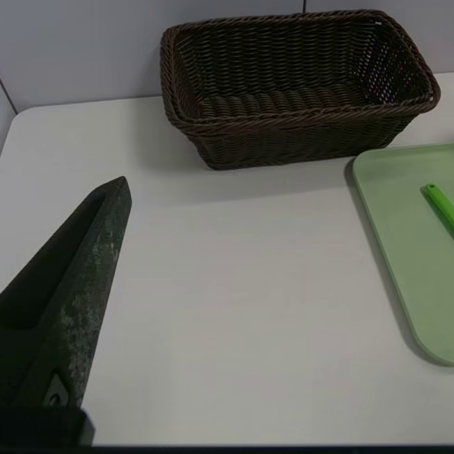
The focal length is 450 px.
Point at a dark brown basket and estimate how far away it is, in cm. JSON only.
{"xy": [299, 87], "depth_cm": 62.7}
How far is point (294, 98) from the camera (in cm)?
61.2
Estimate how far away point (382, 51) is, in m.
0.573
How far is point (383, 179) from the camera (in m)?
0.524
